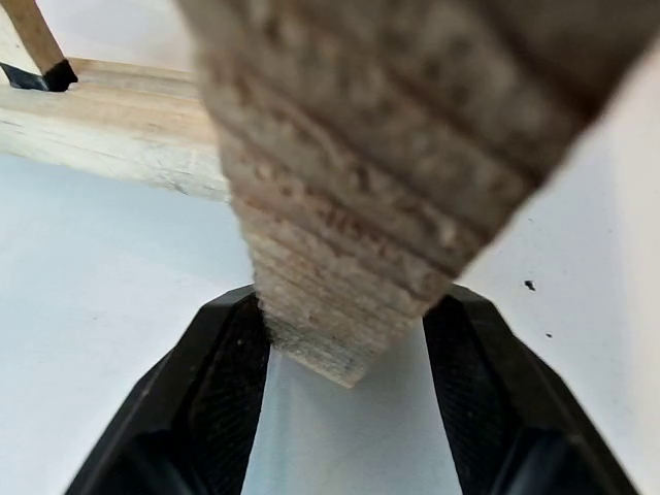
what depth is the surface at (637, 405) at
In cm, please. 9.4
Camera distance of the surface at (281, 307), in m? 0.069
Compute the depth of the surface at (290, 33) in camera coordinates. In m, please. 0.033
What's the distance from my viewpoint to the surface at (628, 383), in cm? 9.8
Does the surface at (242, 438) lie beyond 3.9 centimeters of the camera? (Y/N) Y
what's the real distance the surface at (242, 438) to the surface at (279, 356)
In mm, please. 26
